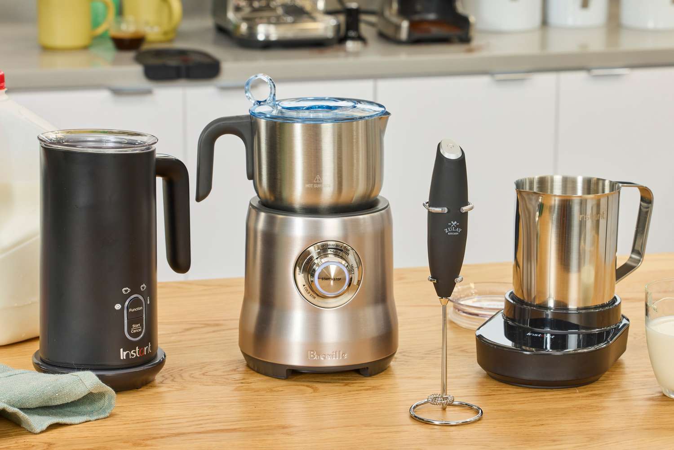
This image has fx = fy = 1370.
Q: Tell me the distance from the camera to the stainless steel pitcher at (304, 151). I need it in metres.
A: 1.22 m.
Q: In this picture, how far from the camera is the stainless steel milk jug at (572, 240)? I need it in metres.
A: 1.23 m.
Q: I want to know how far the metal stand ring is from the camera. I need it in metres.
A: 1.16 m.
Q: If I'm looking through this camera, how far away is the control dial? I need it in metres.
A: 1.22 m.
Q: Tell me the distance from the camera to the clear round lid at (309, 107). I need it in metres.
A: 1.25 m.
